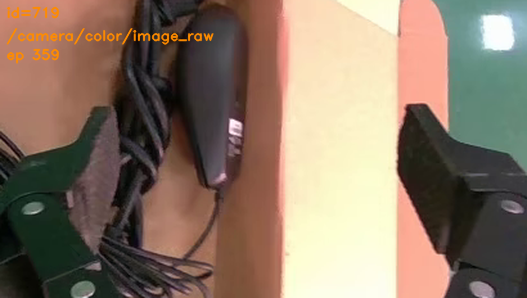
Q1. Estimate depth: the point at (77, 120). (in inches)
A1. 11.6 in

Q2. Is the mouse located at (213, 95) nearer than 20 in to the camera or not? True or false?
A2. true

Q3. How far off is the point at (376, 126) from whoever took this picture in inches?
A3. 16.8 in

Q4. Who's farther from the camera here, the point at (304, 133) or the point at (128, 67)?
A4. the point at (304, 133)

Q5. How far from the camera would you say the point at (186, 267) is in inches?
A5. 12.9 in

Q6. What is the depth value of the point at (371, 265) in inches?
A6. 16.6 in

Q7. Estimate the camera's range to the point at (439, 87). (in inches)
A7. 18.5 in

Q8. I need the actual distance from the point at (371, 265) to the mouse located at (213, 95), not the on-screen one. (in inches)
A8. 7.6 in

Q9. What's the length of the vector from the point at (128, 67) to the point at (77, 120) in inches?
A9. 1.5 in

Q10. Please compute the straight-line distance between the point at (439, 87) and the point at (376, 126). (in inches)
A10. 3.2 in

